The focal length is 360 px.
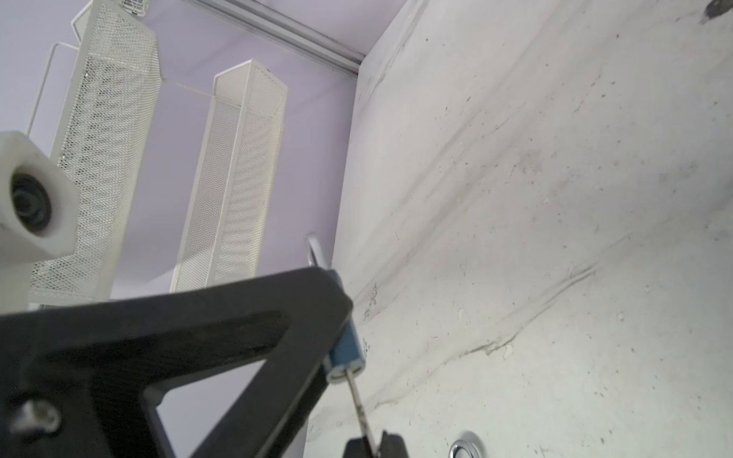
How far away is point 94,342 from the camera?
0.07m

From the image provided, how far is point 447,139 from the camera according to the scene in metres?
0.36

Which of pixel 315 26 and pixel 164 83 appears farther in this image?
pixel 315 26

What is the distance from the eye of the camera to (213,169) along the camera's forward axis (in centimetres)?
56.8

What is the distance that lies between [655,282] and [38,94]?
690mm

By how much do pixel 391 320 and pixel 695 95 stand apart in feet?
0.97

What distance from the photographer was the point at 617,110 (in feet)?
0.68

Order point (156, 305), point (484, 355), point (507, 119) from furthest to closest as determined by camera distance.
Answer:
point (507, 119), point (484, 355), point (156, 305)

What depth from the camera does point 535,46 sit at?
0.915 feet

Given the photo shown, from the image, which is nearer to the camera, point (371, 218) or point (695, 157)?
point (695, 157)

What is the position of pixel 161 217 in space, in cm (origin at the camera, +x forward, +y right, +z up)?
(54.6, -30.8, 1.5)

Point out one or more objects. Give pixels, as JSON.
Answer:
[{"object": "key", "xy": [359, 410]}]

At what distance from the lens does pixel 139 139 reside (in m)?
0.48

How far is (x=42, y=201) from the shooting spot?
0.12 m

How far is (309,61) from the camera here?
2.299ft

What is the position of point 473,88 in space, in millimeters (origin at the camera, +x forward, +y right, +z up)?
(342, 100, 122)

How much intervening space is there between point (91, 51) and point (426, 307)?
452mm

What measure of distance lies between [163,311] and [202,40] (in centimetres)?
66.5
